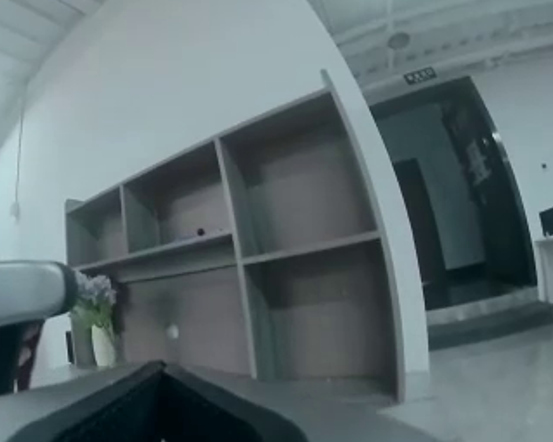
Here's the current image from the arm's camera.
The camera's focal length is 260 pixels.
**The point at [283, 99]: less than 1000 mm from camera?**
yes

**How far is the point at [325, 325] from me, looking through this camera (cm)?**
56.3 cm

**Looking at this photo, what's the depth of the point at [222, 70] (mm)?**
757 mm

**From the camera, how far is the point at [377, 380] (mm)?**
486 mm

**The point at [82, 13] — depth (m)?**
1.211 m

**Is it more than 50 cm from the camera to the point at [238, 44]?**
yes

